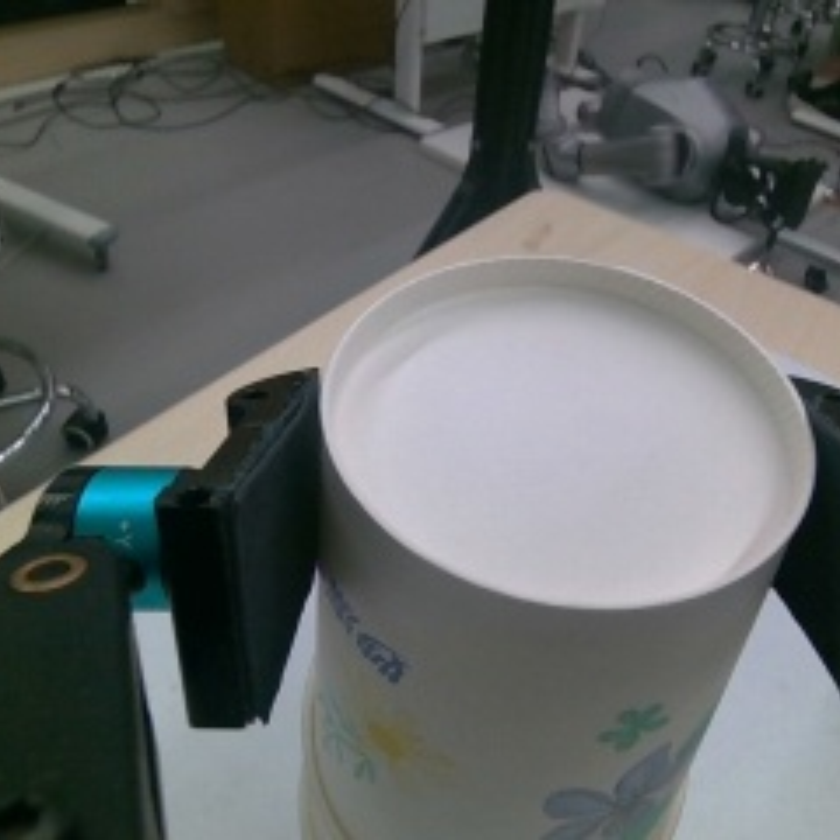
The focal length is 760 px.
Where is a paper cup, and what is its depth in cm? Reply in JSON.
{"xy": [568, 463], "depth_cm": 8.7}
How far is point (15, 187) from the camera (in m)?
1.576
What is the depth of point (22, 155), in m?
1.819
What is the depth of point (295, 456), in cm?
8.7
